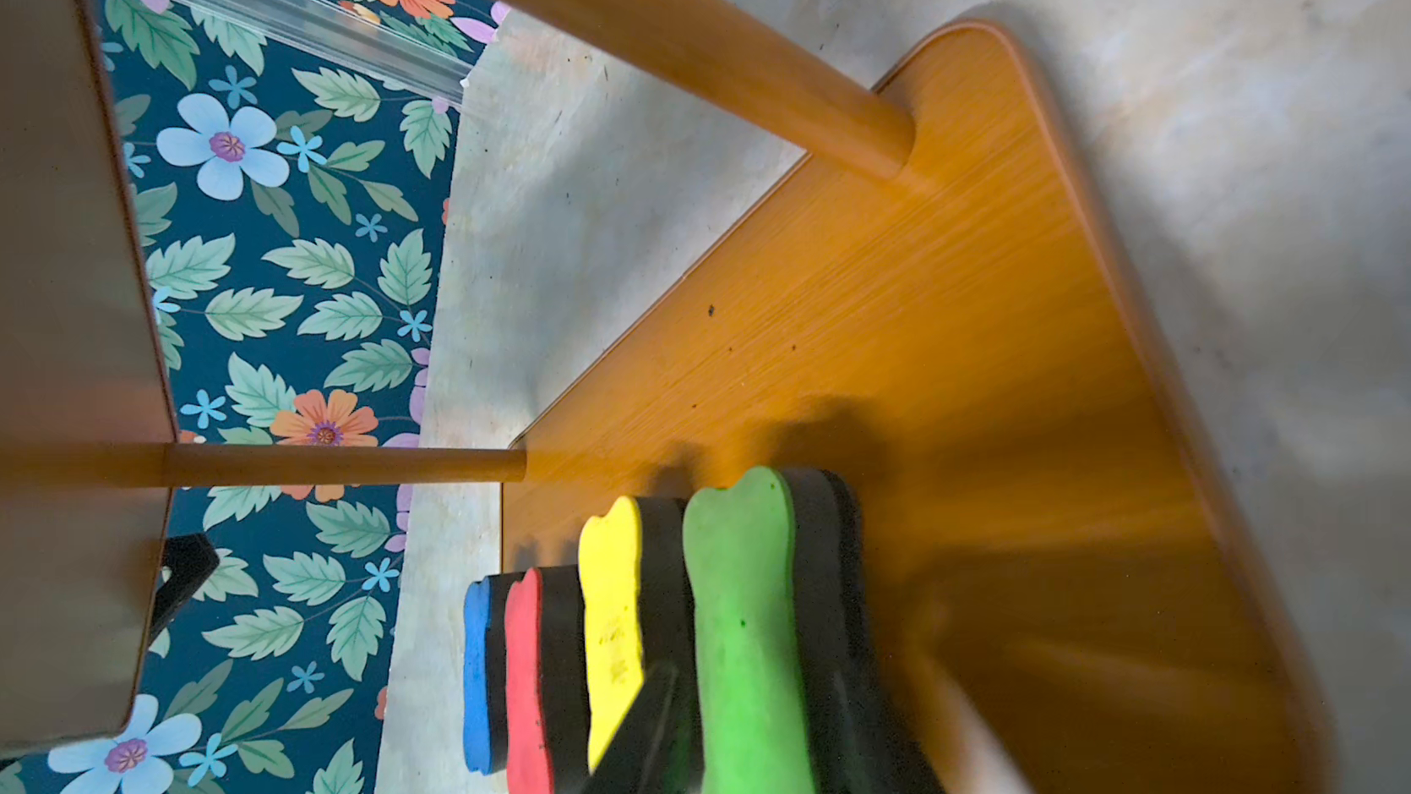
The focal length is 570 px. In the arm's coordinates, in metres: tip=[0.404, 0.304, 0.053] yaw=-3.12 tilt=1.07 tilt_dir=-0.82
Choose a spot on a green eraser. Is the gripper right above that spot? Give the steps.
Green eraser: at (739, 594)
Going straight down, the gripper lands at: (789, 682)
Gap right in the picture ~ -0.013 m
Gap up in the picture ~ 0.013 m
Picture right, in the arm's axes = (cos(yaw), sin(yaw)) = (cos(-3.12), sin(-3.12)) = (-1.000, -0.022)
Picture up, in the arm's axes = (-sin(yaw), cos(yaw)) = (0.022, -1.000)
Move = gap right * picture right + gap up * picture up = -0.013 * (-1.000, -0.022) + 0.013 * (0.022, -1.000) = (0.013, -0.013) m
Target = tip + move = (0.404, 0.304) + (0.013, -0.013) = (0.417, 0.291) m
Distance to move = sqrt(0.013**2 + (-0.013)**2) = 0.018 m
Lined up (within 0.02 m)? 0.018 < 0.02, so yes
